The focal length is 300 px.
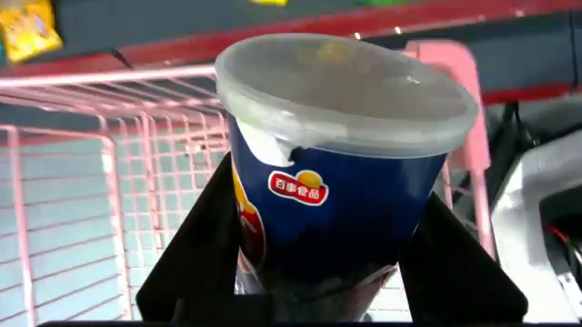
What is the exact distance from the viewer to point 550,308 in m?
0.62

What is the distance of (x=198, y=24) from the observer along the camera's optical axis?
0.44m

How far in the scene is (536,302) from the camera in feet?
2.07

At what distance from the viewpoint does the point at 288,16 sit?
0.40 metres

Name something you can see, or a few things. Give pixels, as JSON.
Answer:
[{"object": "chip can", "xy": [336, 182]}, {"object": "cart", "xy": [91, 182]}]

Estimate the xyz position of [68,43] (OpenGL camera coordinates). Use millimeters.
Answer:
(-369, 203, -488)

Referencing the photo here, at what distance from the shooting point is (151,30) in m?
0.46

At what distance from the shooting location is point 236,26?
1.393 feet

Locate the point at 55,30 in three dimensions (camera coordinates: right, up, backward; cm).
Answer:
(-38.6, 22.2, -48.5)

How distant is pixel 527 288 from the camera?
24.86 inches

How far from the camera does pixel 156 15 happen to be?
0.46 metres
